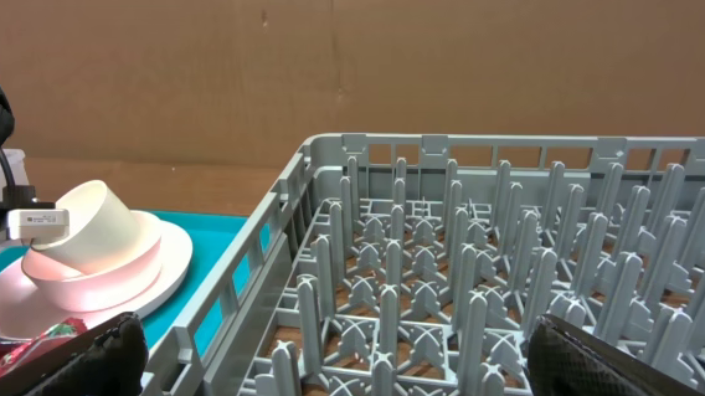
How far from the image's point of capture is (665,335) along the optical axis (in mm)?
245

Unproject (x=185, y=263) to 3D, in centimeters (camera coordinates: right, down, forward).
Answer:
(-16.4, 6.4, 38.9)

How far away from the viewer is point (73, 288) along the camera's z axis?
12.92 inches

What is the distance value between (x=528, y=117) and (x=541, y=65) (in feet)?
0.230

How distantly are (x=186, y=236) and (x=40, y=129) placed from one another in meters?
0.562

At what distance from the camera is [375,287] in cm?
35.7

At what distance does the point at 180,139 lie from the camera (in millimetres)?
687

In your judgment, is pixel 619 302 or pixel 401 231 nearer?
pixel 619 302

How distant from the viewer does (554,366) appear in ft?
0.286

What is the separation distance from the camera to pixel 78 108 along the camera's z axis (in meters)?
0.707

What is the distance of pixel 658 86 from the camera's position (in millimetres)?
514

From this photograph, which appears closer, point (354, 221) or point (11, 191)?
point (11, 191)

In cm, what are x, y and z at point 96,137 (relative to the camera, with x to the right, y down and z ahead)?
(-48.0, -11.4, 72.6)

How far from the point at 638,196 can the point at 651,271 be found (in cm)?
6.6

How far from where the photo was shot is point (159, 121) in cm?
67.9

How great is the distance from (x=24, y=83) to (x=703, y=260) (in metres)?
1.026

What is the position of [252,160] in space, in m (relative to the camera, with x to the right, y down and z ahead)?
(-0.170, -0.063, 0.675)

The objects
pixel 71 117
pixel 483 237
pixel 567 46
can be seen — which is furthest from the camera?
pixel 71 117

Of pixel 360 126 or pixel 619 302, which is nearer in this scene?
pixel 619 302

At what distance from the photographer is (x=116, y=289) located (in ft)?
1.139

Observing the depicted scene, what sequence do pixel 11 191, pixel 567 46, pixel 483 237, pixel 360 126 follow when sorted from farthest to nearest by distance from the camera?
1. pixel 360 126
2. pixel 567 46
3. pixel 483 237
4. pixel 11 191

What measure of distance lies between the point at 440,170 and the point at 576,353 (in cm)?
41.7

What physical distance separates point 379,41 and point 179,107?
35.1cm
